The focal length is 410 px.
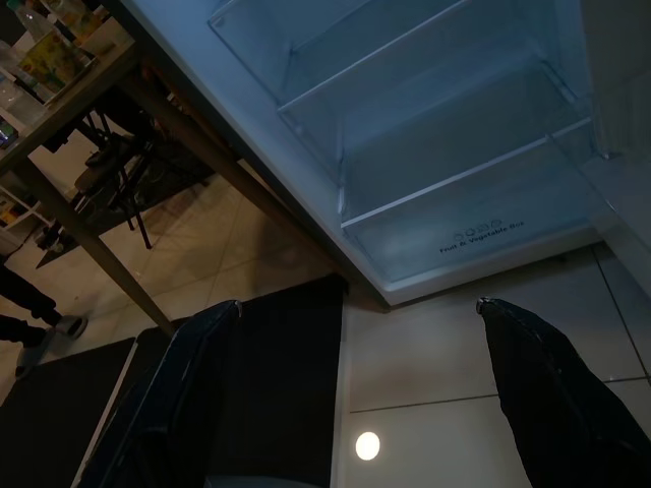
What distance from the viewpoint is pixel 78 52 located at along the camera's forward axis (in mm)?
976

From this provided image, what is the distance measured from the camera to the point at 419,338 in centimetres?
84.6

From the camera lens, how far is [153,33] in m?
0.531

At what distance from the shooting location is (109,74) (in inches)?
29.46

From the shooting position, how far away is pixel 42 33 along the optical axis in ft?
3.158

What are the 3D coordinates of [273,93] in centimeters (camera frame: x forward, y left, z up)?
(73.9, 10.0, 25.8)

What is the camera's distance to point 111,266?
1133 mm

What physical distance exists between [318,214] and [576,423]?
2.234 feet

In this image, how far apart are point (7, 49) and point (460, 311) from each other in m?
1.189

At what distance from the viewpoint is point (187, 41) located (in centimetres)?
57.2

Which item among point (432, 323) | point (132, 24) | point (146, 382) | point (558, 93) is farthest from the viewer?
point (432, 323)

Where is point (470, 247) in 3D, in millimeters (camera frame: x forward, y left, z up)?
(773, -267, -21)

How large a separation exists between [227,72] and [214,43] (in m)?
0.048

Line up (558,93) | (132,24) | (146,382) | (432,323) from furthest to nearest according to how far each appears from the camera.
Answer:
(432,323) → (558,93) → (132,24) → (146,382)

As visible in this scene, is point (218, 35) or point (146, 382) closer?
point (146, 382)

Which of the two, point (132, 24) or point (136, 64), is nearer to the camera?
point (132, 24)

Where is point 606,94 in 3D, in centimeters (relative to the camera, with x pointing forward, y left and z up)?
(43.9, -29.7, 15.2)

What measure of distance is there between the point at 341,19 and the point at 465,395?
2.532ft

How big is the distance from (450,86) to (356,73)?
0.249 metres

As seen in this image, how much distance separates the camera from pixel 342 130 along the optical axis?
0.909m

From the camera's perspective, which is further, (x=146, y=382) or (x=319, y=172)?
(x=319, y=172)

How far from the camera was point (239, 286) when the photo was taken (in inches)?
51.58

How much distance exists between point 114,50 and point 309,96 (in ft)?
1.371
